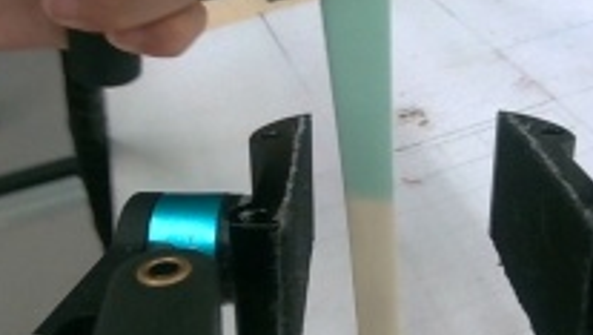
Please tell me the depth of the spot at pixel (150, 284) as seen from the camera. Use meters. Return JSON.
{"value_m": 0.07}

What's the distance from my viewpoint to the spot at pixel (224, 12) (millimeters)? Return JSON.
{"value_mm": 515}

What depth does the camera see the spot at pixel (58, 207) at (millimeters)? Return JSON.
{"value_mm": 1374}

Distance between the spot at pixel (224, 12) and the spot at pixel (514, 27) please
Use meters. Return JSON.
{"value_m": 0.23}

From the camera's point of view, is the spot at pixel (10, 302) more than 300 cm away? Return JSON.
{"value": false}

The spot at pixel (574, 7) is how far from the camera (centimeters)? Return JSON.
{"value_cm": 42}

